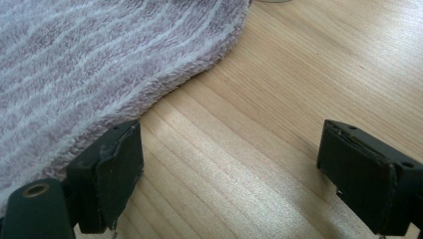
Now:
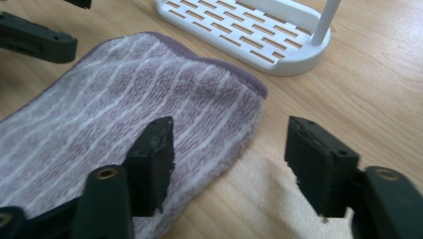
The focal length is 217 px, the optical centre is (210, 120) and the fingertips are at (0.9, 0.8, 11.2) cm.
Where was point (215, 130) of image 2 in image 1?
[197, 33]
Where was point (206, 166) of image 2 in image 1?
[184, 58]
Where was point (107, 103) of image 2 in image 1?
[79, 3]
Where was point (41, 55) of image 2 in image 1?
out of view
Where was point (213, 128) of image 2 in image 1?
[194, 31]
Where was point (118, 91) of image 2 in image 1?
out of view
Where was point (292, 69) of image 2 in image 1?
out of view
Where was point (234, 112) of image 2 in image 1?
[218, 10]
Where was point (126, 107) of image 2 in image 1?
[101, 8]
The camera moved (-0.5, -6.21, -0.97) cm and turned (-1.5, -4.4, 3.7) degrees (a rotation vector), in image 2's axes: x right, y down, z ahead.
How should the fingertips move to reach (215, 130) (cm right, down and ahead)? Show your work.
Same point in image 1: (197, 33)
Lens distortion: small
Without the rotation = (197, 33) rotated by (1.5, 4.4, -3.7) degrees = (208, 27)
Disparity in y = 27 - 130 = -103 px
Pixels from centre = 27 - 120 = -93 px
Depth = (focal length * move down - pixels from centre * move ahead) / disparity = (217 * (-6.21) - (-93) * (-0.97)) / (-103) = (-1347.57 - 90.21) / (-103) = -1437.78 / (-103) = 14.0 cm
Right of the camera = (x - centre x) * depth / focal length = (215 - 210) * 14.0 / 217 = 0.3 cm
Down from the camera = (y - centre y) * depth / focal length = (130 - 120) * 14.0 / 217 = 0.6 cm
Offset = (right, down, depth) - fingertips = (0.3, 0.6, 14.0) - (0.9, 0.8, 11.2) = (-0.6, -0.2, 2.8) cm
Between the fingers? no
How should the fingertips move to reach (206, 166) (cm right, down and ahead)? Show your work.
Same point in image 1: (184, 58)
Lens distortion: small
Without the rotation = (184, 58) rotated by (1.5, 4.4, -3.7) degrees = (197, 54)
Disparity in y = 54 - 166 = -112 px
Pixels from centre = 54 - 120 = -66 px
Depth = (focal length * move down - pixels from centre * move ahead) / disparity = (217 * (-6.21) - (-66) * (-0.97)) / (-112) = (-1347.57 - 64.02) / (-112) = -1411.59 / (-112) = 12.6 cm
Right of the camera = (x - centre x) * depth / focal length = (206 - 210) * 12.6 / 217 = -0.2 cm
Down from the camera = (y - centre y) * depth / focal length = (166 - 120) * 12.6 / 217 = 2.7 cm
Offset = (right, down, depth) - fingertips = (-0.2, 2.7, 12.6) - (0.9, 0.8, 11.2) = (-1.1, 1.9, 1.4) cm
Between the fingers? no
